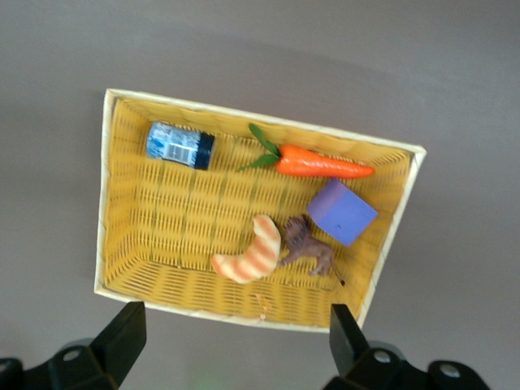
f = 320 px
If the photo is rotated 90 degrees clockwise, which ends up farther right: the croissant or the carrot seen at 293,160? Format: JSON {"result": "the carrot"}
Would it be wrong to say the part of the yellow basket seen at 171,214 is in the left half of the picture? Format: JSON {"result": "no"}
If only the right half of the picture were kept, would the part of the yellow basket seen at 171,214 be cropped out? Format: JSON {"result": "yes"}
